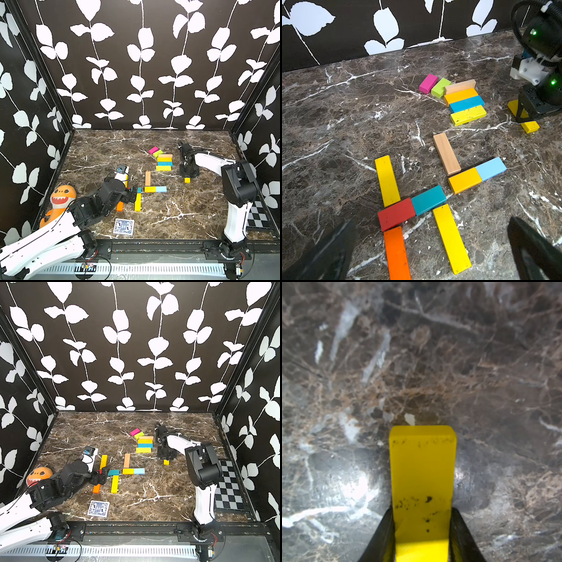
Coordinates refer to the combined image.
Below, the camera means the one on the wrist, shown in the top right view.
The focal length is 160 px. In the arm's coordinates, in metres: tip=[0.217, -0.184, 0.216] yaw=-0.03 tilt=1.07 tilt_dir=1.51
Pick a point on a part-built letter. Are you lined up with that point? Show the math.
Part-built letter: at (429, 199)
Where the gripper would land if it went straight down: (422, 240)
Gap right in the picture ≈ 0.009 m
Gap up in the picture ≈ 0.058 m
Picture right, in the arm's axes = (cos(yaw), sin(yaw)) = (cos(-0.03), sin(-0.03)) = (1.000, -0.030)
Picture up, in the arm's axes = (-sin(yaw), cos(yaw)) = (0.030, 1.000)
Move = gap right * picture right + gap up * picture up = 0.009 * (1.000, -0.030) + 0.058 * (0.030, 1.000) = (0.011, 0.058) m
Target = tip + move = (0.217, -0.184) + (0.011, 0.058) = (0.228, -0.126) m
Distance to move = sqrt(0.011^2 + 0.058^2) = 0.059 m
Lined up (within 0.02 m)? 0.059 >= 0.02, so no
